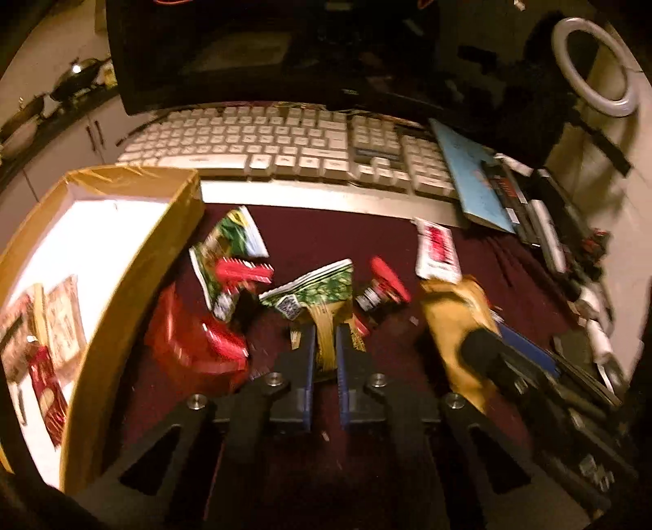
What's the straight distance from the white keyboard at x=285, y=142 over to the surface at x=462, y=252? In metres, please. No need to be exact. around 0.21 m
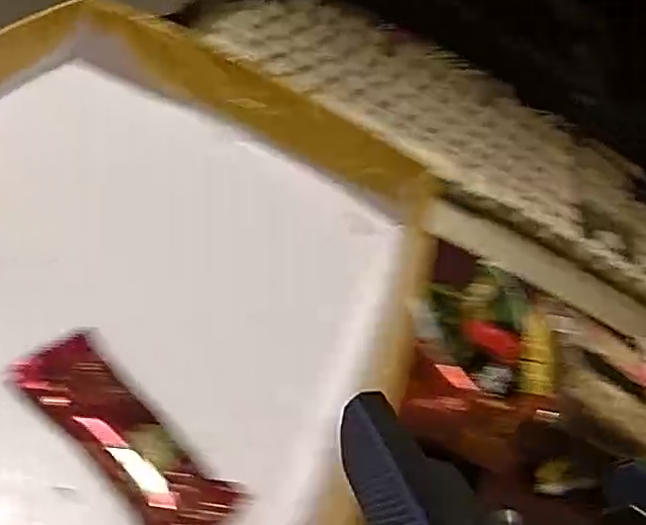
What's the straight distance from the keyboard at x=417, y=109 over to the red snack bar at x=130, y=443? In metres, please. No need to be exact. around 0.30 m
